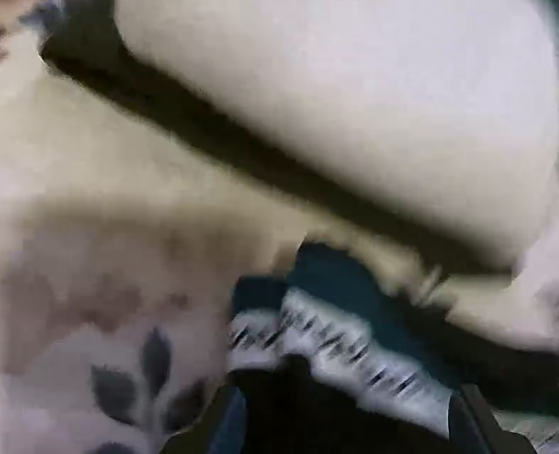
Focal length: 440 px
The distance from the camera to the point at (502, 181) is 196 mm.
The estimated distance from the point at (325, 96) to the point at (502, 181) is 104 mm.
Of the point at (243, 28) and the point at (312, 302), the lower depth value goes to the point at (243, 28).
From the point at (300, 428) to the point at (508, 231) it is 148 mm.
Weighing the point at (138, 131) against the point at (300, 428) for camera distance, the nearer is the point at (300, 428).
